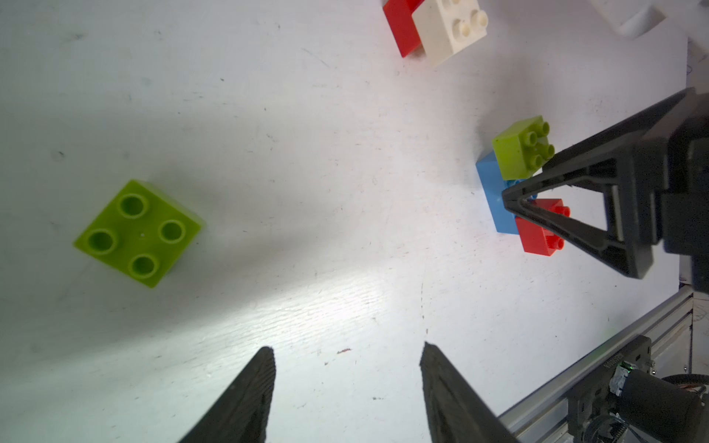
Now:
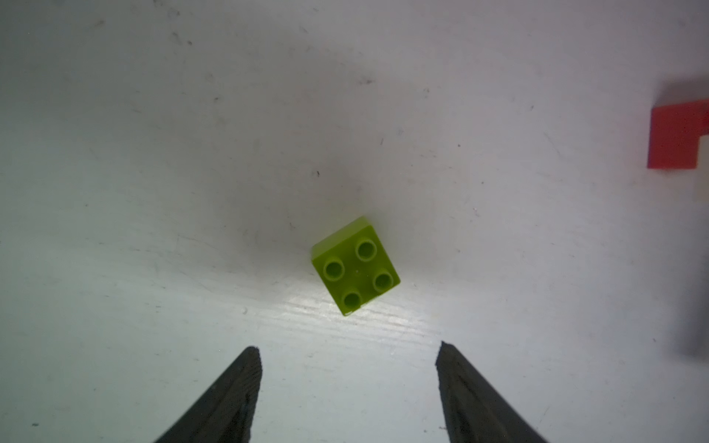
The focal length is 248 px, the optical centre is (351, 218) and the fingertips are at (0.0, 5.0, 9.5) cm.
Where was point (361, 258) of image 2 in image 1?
[129, 216]
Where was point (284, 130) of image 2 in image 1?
out of view
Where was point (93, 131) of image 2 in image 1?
out of view
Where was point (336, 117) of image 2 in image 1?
[52, 84]
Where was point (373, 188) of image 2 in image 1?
[143, 148]
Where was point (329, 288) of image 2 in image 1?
[108, 262]
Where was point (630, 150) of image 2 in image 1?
[382, 46]
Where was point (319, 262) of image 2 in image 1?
[82, 241]
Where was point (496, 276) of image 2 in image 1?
[321, 191]
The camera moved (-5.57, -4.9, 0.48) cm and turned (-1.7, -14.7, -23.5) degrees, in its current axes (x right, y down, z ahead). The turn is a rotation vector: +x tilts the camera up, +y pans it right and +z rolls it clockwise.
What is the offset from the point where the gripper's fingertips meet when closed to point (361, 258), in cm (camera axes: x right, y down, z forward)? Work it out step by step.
Match in image 1: (129, 216)
Lens distortion: small
Without the rotation = (129, 216) rotated by (1.7, 14.7, 23.5) degrees = (238, 147)
Parallax in x = 238 - 361 = -123 px
Pixels from centre = 238 - 351 = -113 px
Depth = (focal length * move right - pixels from centre * move ahead) / parallax = (248 * (-5.57) - (-113) * 0.48) / (-123) = (-1381.36 - (-54.24)) / (-123) = -1327.12 / (-123) = 10.8 cm
Right of the camera = (x - centre x) * depth / focal length = (361 - 351) * 10.8 / 248 = 0.4 cm
Down from the camera = (y - centre y) * depth / focal length = (258 - 218) * 10.8 / 248 = 1.7 cm
Offset = (right, down, depth) - fingertips = (0.4, 1.7, 10.8) - (0.0, 5.0, 9.5) = (0.4, -3.3, 1.3) cm
If I closed now, would that point be between the fingertips? no
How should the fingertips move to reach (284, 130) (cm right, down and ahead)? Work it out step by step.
Match in image 1: out of view, so can't triangulate
Depth by eye ~ 11.8 cm
Right of the camera ~ -3.2 cm
Down from the camera ~ -3.9 cm
Offset = (right, down, depth) - fingertips = (-3.2, -3.9, 11.8) - (0.0, 5.0, 9.5) = (-3.2, -8.9, 2.3) cm
If I closed now, would that point be between the fingertips? no
